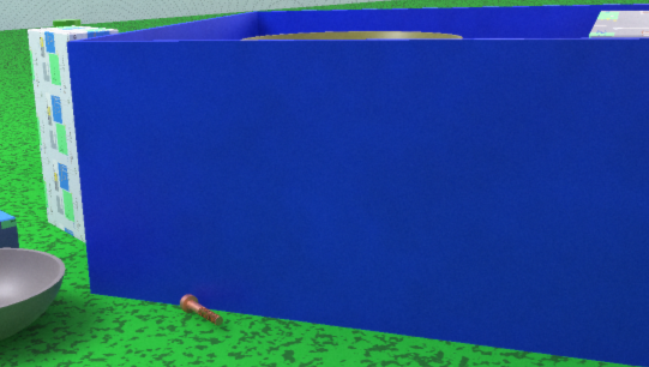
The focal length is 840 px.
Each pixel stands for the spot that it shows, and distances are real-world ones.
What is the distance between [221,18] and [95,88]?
0.219m

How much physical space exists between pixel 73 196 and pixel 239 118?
9.30 inches

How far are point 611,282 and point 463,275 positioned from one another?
2.97 inches

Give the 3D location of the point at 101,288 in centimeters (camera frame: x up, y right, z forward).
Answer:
(-7.1, -15.0, 56.0)

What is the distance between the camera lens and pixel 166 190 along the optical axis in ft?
1.720

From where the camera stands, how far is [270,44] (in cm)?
47.8

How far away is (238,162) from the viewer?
1.651 ft

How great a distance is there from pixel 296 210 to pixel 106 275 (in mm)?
149

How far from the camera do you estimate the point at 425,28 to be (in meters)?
0.744

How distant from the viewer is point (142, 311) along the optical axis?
53.4 centimetres

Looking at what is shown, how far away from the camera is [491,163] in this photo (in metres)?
0.455

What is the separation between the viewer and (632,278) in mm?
446

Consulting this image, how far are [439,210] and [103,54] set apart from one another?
0.740ft

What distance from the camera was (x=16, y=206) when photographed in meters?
0.779

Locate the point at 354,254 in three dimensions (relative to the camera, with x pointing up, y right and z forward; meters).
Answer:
(-0.041, 0.017, 0.493)

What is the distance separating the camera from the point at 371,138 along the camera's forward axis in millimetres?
473

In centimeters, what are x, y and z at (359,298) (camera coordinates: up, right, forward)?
(-6.7, 2.0, 49.9)
